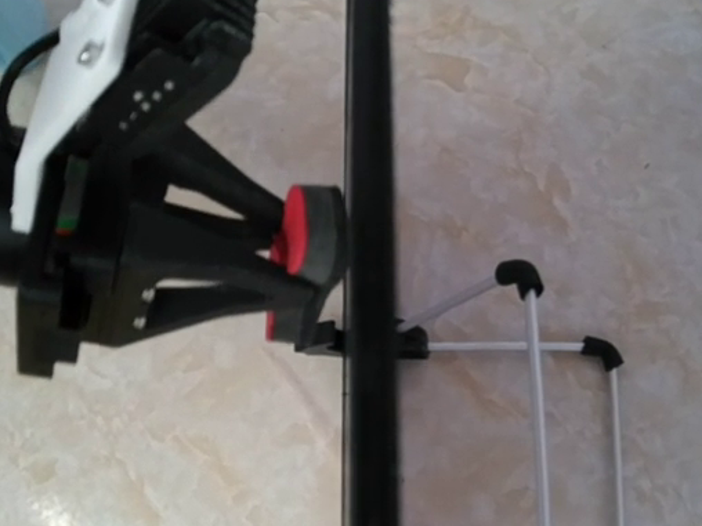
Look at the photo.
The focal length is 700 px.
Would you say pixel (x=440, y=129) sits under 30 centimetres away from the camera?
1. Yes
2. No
2
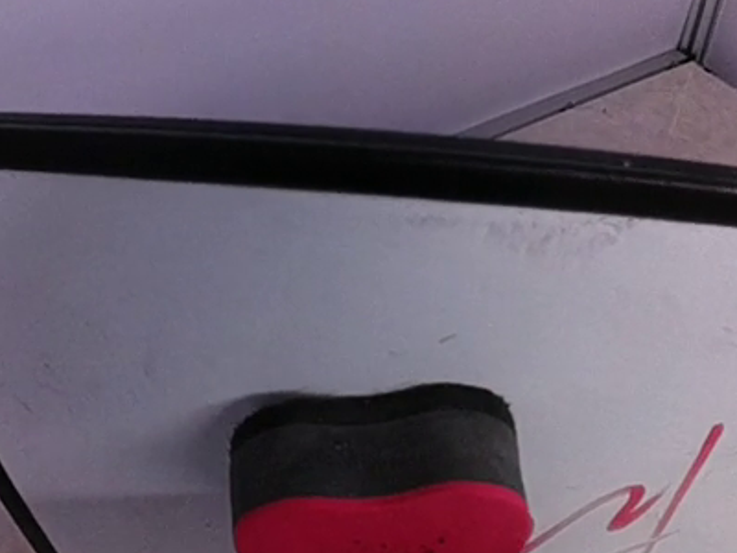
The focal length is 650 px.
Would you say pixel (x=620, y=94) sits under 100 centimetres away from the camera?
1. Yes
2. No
1
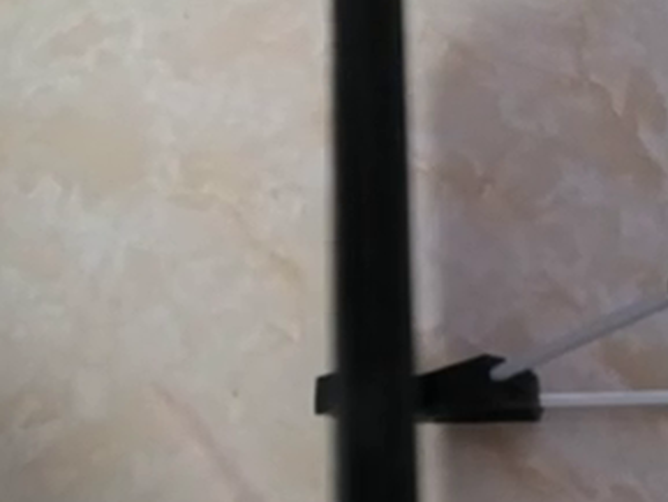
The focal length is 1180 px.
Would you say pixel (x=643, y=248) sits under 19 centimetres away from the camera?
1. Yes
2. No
2
